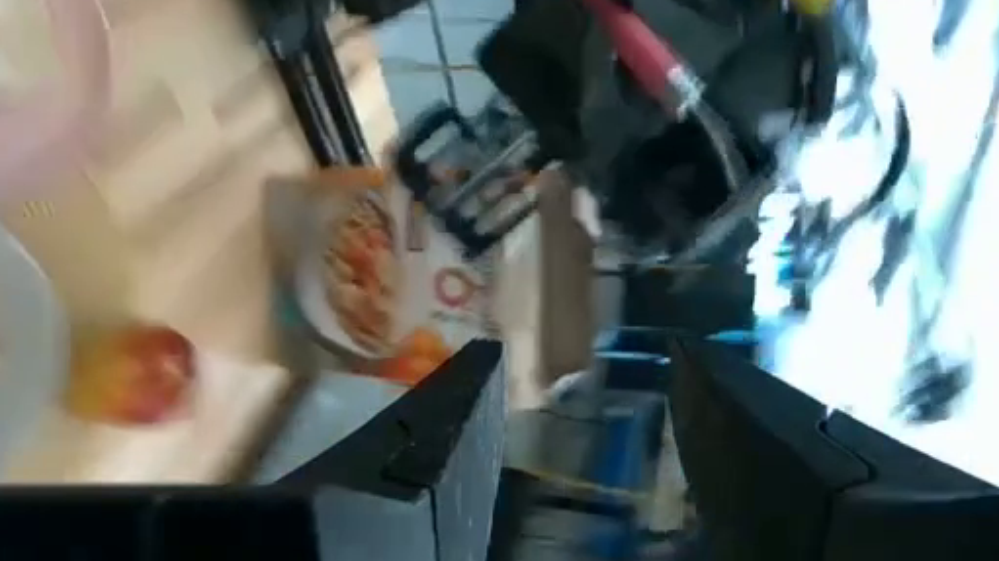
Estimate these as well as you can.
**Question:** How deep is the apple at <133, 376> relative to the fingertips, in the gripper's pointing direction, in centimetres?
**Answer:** Approx. 26.1 cm.

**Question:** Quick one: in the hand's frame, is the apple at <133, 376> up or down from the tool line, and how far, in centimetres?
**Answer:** Down: 17.1 cm.

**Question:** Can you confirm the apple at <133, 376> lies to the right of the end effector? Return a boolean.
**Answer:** False

